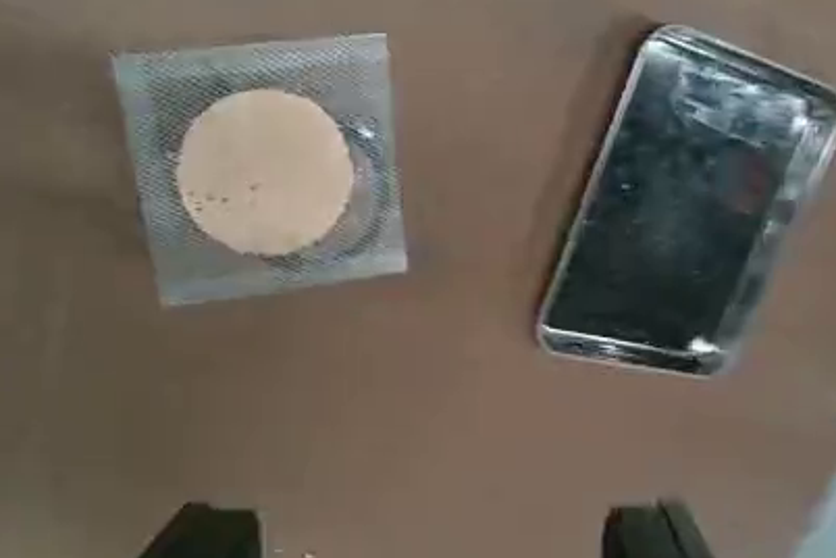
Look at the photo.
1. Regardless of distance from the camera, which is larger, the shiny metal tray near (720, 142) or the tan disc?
The shiny metal tray
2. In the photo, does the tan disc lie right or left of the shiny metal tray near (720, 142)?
Left
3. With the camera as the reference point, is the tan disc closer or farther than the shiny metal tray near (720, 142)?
Closer
